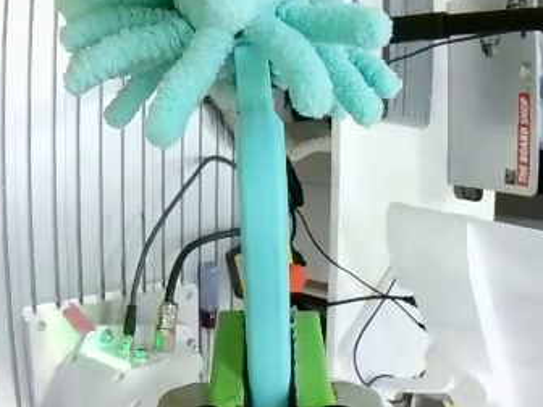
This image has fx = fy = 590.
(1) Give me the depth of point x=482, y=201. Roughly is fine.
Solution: 115 cm.
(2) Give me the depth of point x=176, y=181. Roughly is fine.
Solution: 73 cm.
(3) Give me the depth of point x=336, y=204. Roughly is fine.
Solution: 82 cm.
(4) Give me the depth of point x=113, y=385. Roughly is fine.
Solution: 57 cm.
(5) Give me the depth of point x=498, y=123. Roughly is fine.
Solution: 92 cm.
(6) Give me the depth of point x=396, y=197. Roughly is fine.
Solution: 92 cm.
